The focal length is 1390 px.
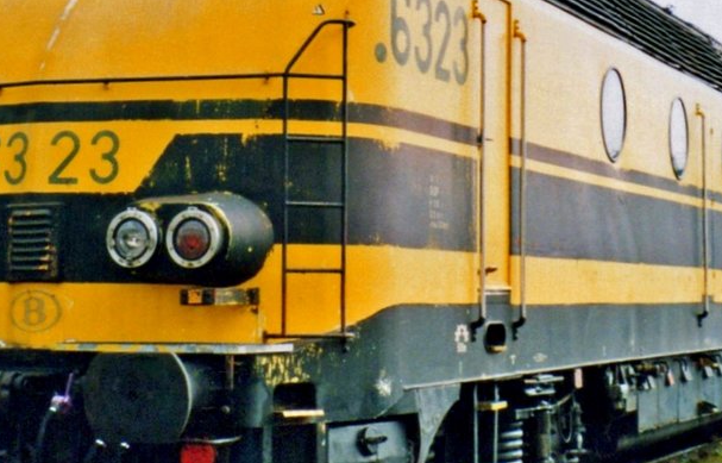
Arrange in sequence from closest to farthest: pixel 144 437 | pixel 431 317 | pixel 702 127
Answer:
pixel 144 437 < pixel 431 317 < pixel 702 127

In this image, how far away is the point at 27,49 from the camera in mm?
6226

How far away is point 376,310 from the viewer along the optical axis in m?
6.05

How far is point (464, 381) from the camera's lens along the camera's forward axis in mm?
6802

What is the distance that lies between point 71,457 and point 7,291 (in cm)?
85

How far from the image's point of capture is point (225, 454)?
5651 mm

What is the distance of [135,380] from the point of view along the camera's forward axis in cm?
527

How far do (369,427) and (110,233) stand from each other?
1416 millimetres

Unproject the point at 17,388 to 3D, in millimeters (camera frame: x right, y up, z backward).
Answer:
(-1410, -645, -5673)

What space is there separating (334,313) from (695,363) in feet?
20.3

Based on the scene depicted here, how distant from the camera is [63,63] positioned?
613 centimetres

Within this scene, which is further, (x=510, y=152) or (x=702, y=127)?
(x=702, y=127)

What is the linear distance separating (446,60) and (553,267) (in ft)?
5.73

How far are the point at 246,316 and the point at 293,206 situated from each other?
0.50 metres

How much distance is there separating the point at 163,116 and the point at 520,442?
3.01 metres

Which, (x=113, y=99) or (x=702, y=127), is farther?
(x=702, y=127)

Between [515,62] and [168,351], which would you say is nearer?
[168,351]

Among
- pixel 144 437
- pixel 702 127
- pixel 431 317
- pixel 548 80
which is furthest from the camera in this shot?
pixel 702 127

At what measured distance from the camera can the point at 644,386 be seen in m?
9.97

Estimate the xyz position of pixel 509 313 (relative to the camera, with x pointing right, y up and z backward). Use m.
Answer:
(0.77, -0.42, -7.32)

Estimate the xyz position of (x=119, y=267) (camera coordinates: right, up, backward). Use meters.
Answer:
(-1.00, -0.15, -5.75)

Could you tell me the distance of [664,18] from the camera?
1143 centimetres

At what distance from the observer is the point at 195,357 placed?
5462 millimetres
